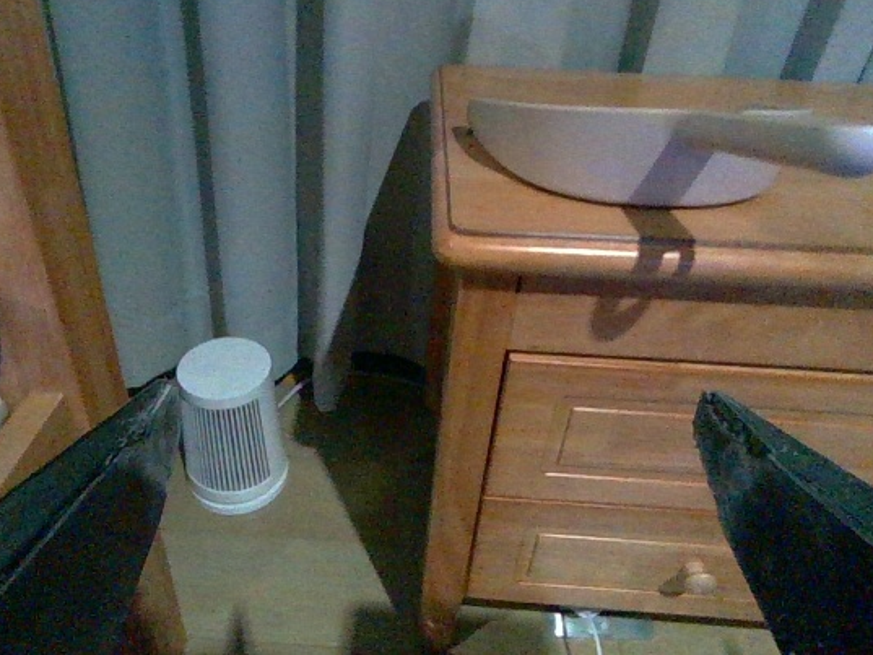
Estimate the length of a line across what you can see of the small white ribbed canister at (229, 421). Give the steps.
True size ~ 21.8 cm
Opposite edges: (216, 340), (244, 512)
Apparent size = sqrt((244 - 216)**2 + (512 - 340)**2) = 174 px
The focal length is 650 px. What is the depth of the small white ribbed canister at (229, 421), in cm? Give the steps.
Depth = focal length * true size / apparent size = 650 * 21.8 / 174 = 81.4 cm
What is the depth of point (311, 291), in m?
0.89
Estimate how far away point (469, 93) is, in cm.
63.6
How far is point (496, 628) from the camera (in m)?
0.64
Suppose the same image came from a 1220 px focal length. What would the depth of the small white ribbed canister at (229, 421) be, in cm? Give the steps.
Depth = focal length * true size / apparent size = 1220 * 21.8 / 174 = 152.9 cm
